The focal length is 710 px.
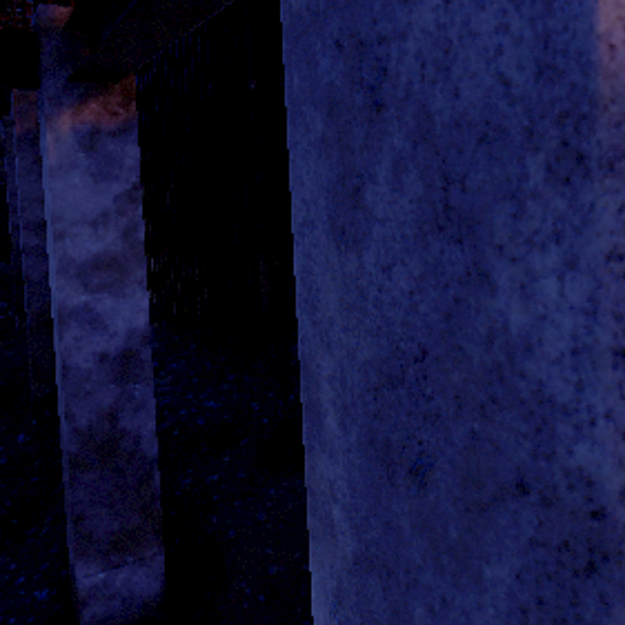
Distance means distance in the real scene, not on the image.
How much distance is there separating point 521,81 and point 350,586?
2.41ft

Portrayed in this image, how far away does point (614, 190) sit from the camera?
1.64 ft

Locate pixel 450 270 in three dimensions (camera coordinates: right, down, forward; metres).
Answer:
(0.14, -0.04, 0.69)

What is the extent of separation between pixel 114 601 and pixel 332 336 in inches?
211

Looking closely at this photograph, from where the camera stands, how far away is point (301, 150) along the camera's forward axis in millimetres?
983

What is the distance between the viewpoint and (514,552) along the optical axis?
0.67 m

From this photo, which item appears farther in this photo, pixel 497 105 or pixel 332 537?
pixel 332 537

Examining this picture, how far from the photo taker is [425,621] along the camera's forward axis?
2.76 feet

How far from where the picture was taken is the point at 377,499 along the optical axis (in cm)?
91

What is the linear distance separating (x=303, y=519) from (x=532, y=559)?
20.5 ft

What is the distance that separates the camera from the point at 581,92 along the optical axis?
0.49 m

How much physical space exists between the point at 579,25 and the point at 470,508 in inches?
18.3

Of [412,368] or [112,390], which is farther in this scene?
[112,390]

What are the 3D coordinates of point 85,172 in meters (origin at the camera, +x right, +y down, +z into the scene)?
(-1.57, -1.02, 5.08)

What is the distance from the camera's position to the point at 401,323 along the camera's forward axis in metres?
0.79

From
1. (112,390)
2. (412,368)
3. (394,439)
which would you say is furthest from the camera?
(112,390)

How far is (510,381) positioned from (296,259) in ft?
1.59

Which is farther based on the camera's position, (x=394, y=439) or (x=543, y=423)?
(x=394, y=439)

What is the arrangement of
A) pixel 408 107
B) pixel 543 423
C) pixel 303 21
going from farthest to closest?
1. pixel 303 21
2. pixel 408 107
3. pixel 543 423

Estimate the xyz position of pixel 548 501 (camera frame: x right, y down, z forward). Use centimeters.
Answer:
(20, 15, 61)

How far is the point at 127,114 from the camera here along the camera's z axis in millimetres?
5109

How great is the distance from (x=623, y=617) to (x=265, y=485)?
22.2 feet

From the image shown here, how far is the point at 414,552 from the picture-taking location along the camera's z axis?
84 cm
